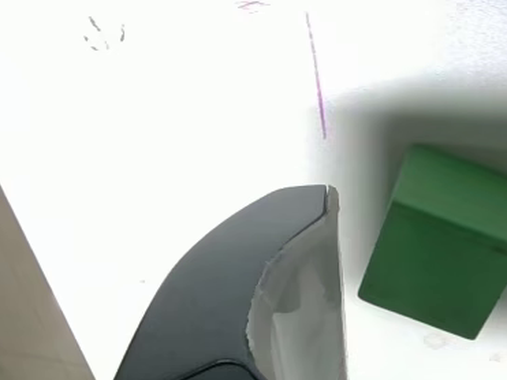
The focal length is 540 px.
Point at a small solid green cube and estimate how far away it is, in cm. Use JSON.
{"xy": [453, 237], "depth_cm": 15.0}
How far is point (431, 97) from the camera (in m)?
0.170
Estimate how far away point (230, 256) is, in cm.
9.4
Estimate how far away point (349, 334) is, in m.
0.241
